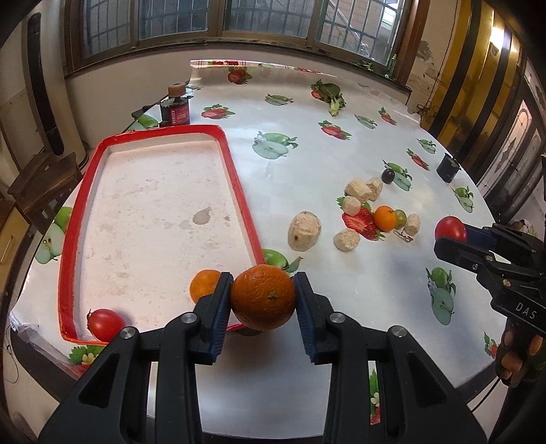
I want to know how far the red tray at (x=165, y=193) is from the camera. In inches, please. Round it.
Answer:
9
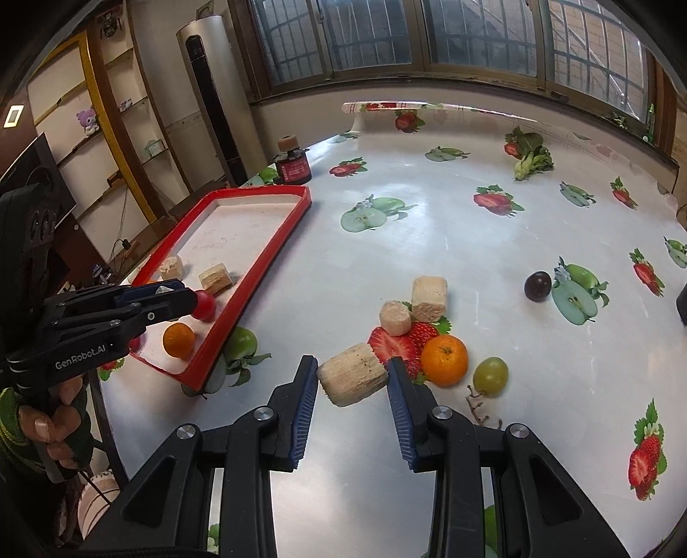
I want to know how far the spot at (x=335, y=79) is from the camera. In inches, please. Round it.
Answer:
50
